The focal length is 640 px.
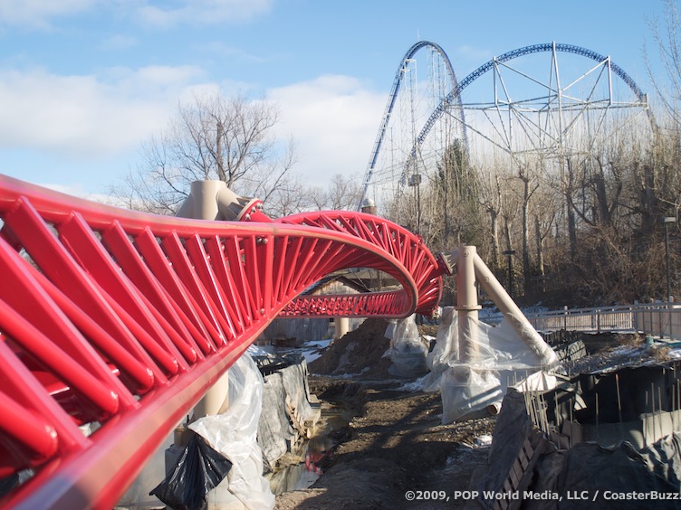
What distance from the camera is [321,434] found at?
17901mm

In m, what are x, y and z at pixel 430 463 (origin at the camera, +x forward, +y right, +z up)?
(12.41, 1.73, -4.01)

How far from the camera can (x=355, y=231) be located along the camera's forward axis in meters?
14.2

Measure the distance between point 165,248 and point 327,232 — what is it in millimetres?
5206

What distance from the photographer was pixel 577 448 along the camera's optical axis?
6.69 meters

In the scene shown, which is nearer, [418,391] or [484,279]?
[484,279]

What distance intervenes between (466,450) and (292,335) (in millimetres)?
27185

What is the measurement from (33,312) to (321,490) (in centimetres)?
921

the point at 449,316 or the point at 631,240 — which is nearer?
the point at 449,316

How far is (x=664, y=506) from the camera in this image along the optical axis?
584cm

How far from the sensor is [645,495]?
597 centimetres

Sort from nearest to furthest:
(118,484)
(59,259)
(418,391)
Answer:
(118,484) < (59,259) < (418,391)

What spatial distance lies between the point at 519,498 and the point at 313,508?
3766 mm

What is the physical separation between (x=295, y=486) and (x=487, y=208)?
1119 inches

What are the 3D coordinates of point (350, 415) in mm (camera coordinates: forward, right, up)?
(20240, 298, -5048)

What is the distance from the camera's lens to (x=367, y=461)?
12664 millimetres

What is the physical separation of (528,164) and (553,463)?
99.9 feet

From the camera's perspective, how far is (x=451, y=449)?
12920 millimetres

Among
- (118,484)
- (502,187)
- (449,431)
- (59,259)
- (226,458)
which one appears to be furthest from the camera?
(502,187)

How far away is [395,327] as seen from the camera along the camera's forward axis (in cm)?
2664

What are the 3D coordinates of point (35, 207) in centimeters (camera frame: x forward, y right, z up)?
(309, -147, 23)

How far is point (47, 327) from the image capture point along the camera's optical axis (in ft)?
8.95

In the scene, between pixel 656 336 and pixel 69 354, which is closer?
pixel 69 354
